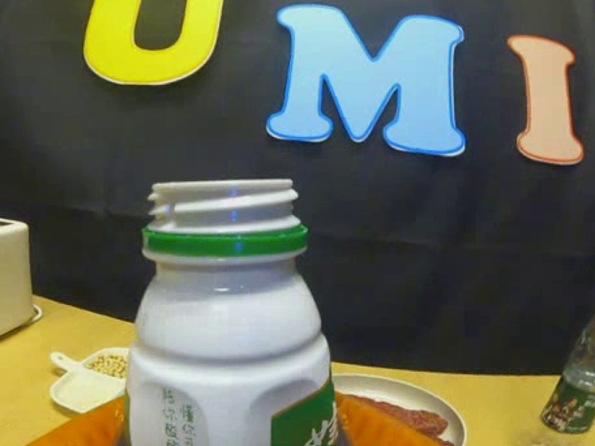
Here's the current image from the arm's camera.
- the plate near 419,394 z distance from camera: 0.437 metres.
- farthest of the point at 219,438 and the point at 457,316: The point at 457,316.
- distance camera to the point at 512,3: 0.666 metres.
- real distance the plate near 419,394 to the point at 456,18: 0.711 metres.
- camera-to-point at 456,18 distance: 0.674 metres.
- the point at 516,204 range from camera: 0.696 metres.
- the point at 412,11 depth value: 0.676 metres.
